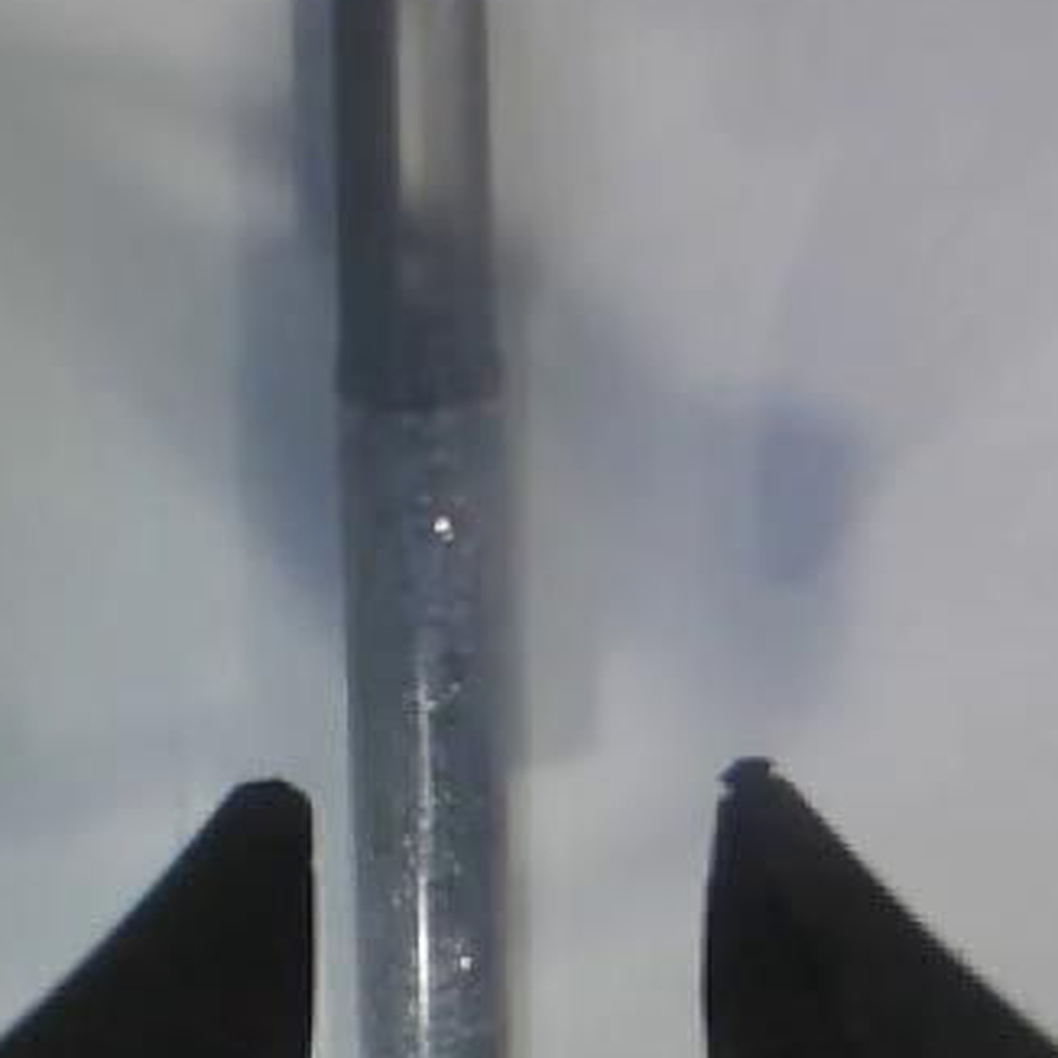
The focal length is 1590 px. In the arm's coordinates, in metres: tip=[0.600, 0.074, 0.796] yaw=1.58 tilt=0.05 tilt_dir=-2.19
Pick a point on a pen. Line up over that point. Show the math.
Pen: at (423, 722)
Spot straight below the gripper: (517, 762)
Gap right in the picture ≈ -0.008 m
Gap up in the picture ≈ 0.005 m
Picture right, in the arm's axes = (cos(yaw), sin(yaw)) = (cos(1.58), sin(1.58)) = (-0.009, 1.000)
Picture up, in the arm's axes = (-sin(yaw), cos(yaw)) = (-1.000, -0.009)
Move = gap right × picture right + gap up × picture up = -0.008 × (-0.009, 1.000) + 0.005 × (-1.000, -0.009) = (-0.005, -0.008) m
Target = tip + move = (0.600, 0.074) + (-0.005, -0.008) = (0.595, 0.066) m
Distance to move = √((-0.005)² + (-0.008)²) = 0.009 m
Already lined up (within 0.02 m)? 0.009 < 0.02, so yes
